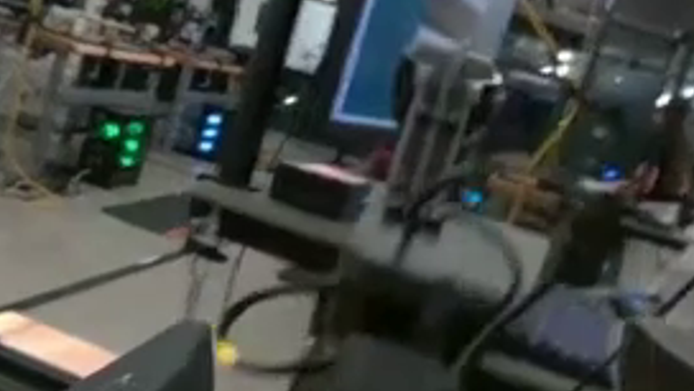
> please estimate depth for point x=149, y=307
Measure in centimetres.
339
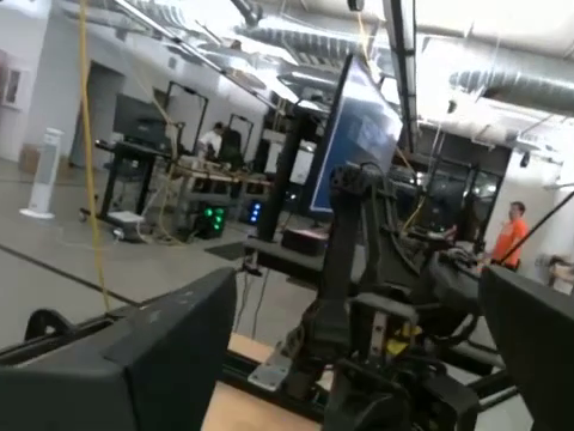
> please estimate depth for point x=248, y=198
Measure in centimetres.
553
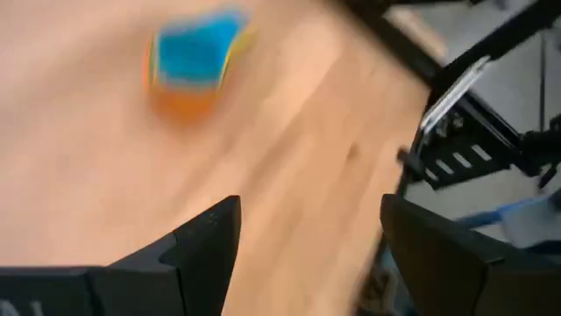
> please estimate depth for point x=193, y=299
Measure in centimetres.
7
